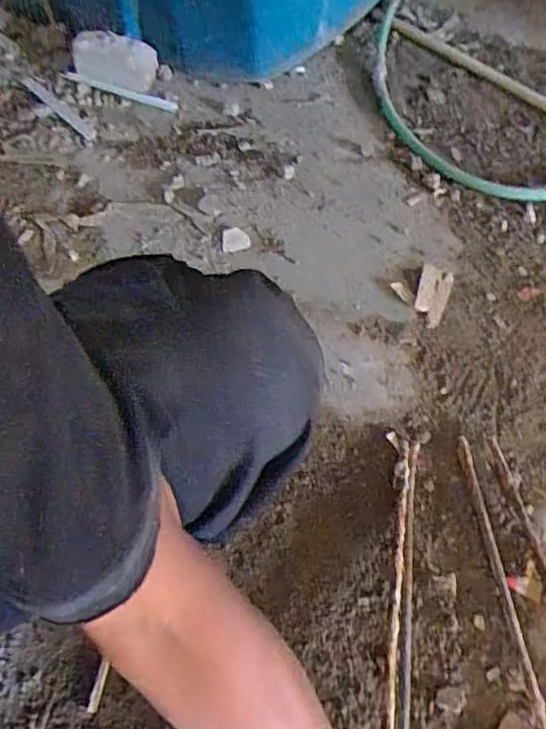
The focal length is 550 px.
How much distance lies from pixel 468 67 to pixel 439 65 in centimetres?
5.8

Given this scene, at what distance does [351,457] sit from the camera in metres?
0.659

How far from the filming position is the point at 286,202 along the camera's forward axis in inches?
36.32

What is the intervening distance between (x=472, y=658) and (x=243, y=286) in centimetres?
44.0

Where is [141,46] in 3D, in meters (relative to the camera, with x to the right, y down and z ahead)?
(-0.271, -0.653, 1.129)

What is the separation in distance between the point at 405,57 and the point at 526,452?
87.9cm

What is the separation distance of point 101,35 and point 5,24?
1.416ft

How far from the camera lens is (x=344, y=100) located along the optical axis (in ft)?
3.425

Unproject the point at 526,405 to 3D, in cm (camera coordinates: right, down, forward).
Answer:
(31.6, 5.1, 68.4)

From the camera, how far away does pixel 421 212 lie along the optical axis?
34.63 inches

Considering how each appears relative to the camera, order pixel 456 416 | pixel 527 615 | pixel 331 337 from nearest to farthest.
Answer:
pixel 527 615 → pixel 456 416 → pixel 331 337

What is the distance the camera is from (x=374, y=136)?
100.2 centimetres

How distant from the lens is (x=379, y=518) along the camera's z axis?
0.612m

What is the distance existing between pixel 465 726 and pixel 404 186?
75.8cm

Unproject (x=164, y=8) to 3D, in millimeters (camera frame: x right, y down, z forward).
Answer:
(-216, -710, 1093)

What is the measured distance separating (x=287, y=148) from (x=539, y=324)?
542mm

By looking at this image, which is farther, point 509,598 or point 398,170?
point 398,170

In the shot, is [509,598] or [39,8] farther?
[39,8]

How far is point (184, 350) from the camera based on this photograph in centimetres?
30.8

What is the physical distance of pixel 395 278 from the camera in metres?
0.814

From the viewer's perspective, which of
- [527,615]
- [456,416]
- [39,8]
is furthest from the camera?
[39,8]

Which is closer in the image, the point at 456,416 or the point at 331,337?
the point at 456,416

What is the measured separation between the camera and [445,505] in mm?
622
